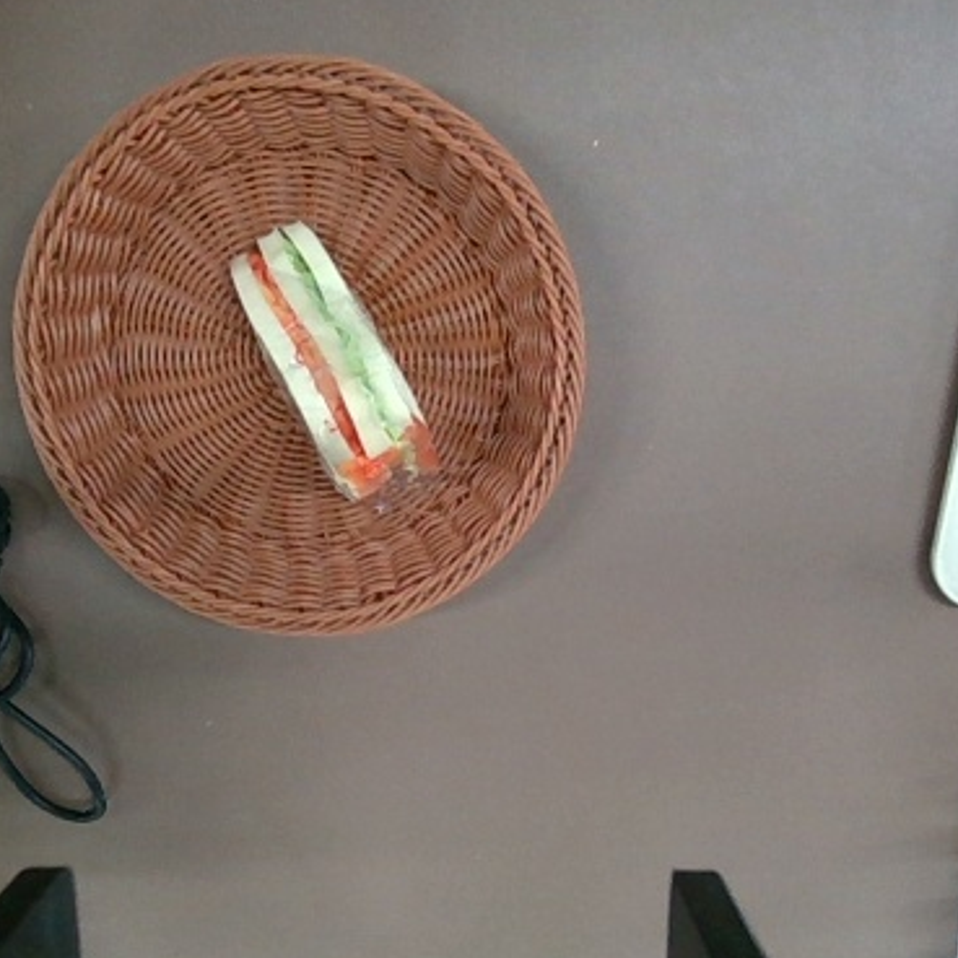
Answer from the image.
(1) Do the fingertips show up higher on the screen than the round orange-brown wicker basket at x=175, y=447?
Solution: no
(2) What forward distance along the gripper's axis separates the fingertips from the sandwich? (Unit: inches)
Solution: 12.8
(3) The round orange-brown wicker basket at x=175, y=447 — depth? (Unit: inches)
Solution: 22.5
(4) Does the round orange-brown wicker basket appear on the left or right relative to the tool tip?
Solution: left
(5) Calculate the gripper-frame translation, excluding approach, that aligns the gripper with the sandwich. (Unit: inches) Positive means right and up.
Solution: -1.6, +3.4
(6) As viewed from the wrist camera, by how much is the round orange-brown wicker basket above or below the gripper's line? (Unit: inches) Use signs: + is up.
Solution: +1.9
